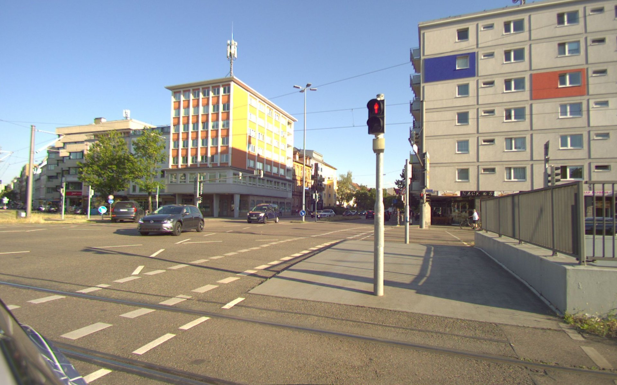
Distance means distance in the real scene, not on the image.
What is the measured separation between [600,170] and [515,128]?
24.5 feet

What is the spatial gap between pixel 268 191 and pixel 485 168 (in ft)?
136

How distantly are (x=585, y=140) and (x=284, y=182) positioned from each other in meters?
52.0

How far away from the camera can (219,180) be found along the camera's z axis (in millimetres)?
43796

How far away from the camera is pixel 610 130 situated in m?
27.8

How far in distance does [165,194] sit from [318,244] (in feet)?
166

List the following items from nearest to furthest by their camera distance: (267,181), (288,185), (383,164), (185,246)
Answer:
(383,164) < (185,246) < (267,181) < (288,185)

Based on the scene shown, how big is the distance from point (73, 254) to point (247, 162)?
1912 inches

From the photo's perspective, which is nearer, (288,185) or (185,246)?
(185,246)

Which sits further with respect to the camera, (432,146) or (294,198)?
(294,198)

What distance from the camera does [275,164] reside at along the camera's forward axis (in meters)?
68.6

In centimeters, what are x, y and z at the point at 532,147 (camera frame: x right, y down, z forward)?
(2136, -403, 2986)

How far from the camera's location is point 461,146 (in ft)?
118

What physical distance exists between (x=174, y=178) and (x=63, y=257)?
167 ft

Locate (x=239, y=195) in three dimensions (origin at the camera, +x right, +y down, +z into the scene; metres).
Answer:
(-10.91, 0.64, 54.60)

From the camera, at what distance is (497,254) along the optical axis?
882 cm

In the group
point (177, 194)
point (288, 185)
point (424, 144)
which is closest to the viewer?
point (424, 144)

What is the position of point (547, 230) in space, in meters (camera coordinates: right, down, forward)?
(4.51, 0.71, 5.94)

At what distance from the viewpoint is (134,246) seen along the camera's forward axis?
1168cm

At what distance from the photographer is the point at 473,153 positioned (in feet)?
104

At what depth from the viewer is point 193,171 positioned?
179 ft

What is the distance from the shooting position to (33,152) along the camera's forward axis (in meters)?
24.7

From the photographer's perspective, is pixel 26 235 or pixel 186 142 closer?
pixel 26 235
